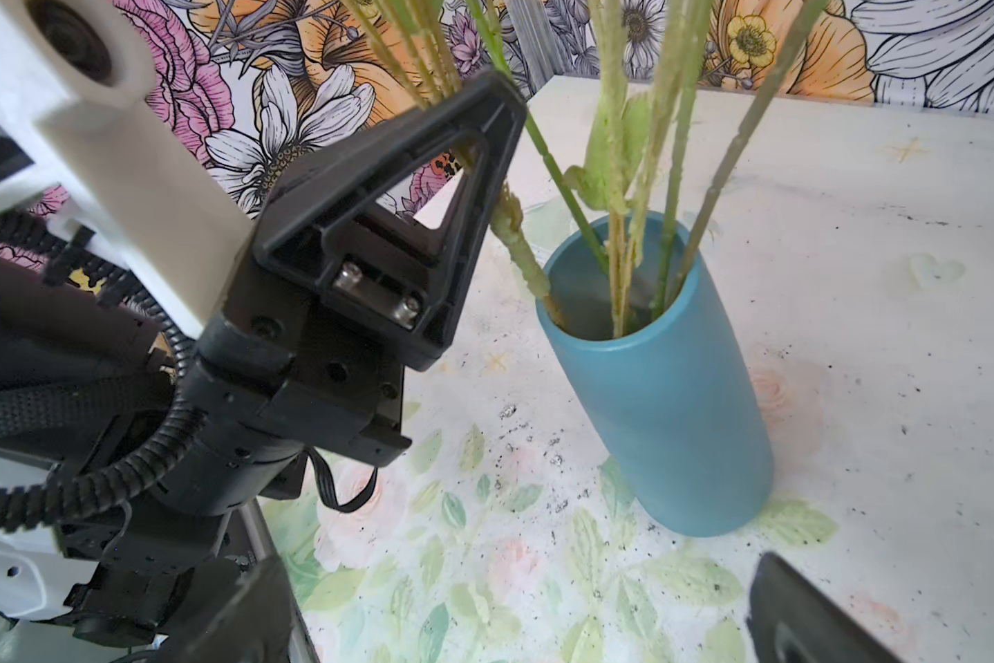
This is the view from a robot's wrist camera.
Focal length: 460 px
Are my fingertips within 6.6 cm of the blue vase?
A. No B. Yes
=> A.
